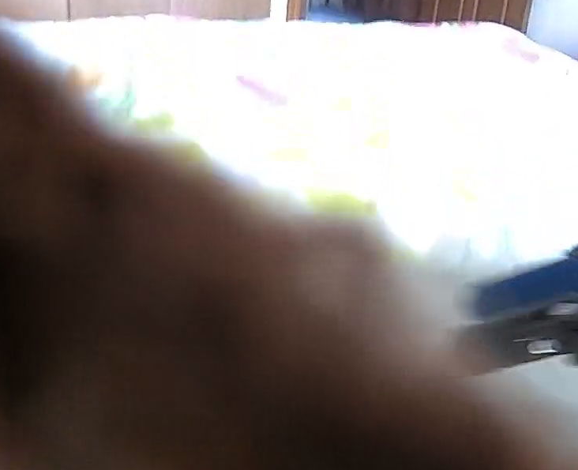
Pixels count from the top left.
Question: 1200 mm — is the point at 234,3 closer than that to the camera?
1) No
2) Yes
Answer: 1)

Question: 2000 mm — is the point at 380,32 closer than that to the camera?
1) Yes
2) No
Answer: 1)

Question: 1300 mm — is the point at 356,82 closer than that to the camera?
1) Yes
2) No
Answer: 1)

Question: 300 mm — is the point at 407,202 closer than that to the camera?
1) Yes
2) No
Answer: 2)

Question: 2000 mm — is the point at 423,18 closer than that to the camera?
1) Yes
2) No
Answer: 2)

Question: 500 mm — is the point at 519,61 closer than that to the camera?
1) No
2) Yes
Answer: 1)

